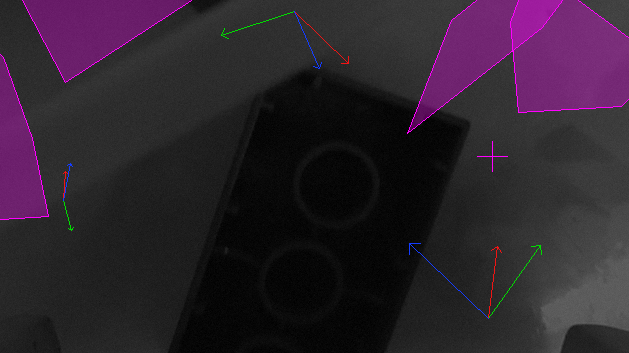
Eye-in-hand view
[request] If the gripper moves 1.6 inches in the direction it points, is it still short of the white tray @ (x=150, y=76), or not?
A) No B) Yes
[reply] A
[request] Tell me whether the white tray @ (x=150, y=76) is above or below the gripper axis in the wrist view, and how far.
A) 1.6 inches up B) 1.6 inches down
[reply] A
